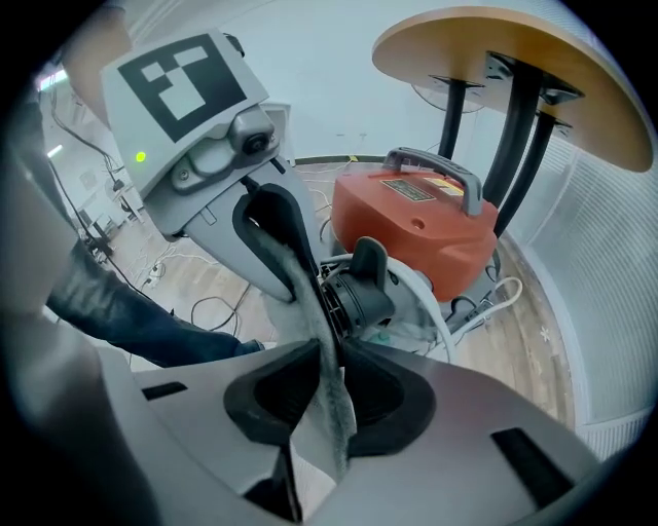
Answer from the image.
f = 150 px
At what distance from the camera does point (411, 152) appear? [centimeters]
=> 15.3 cm.
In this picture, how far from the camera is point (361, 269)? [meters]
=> 0.129 m.
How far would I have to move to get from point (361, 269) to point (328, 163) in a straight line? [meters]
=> 1.937 m.
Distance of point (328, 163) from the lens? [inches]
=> 65.0 in.
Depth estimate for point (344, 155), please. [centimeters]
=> 160.1 cm.
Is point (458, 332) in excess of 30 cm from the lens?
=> Nope.
